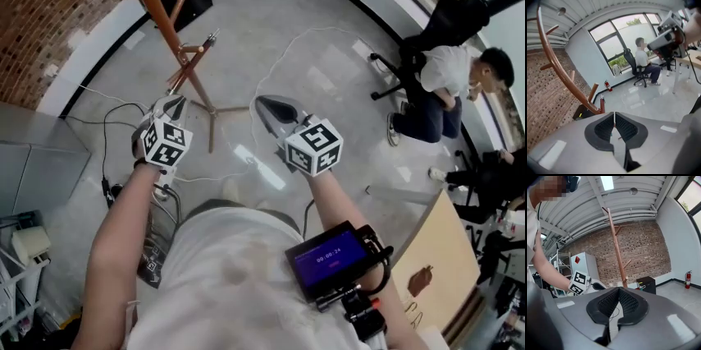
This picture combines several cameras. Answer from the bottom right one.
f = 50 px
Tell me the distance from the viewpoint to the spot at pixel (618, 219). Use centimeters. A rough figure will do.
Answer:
Around 136 centimeters.
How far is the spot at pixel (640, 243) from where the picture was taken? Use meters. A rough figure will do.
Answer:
Close to 1.43 meters.
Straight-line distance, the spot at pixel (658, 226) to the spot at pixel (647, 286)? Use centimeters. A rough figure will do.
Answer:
Straight line: 217 centimeters.
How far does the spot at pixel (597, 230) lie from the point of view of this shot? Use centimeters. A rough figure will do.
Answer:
Looks like 171 centimeters.
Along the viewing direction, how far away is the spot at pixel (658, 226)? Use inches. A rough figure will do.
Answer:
49 inches.
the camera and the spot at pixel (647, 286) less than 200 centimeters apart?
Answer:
yes
